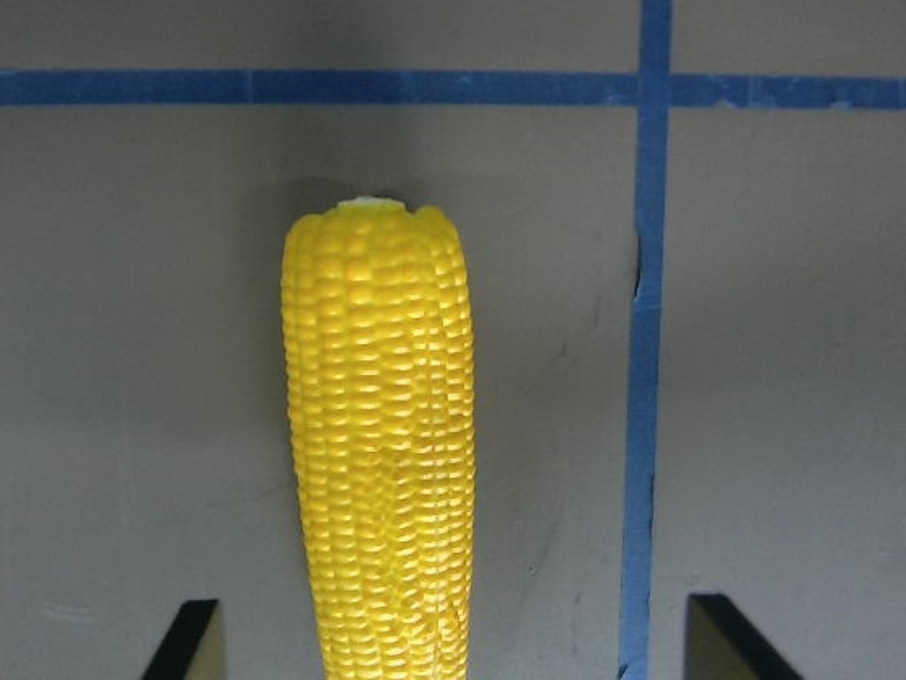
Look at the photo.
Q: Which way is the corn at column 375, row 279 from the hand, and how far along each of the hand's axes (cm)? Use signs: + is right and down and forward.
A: -1.6, -7.0, 3.2
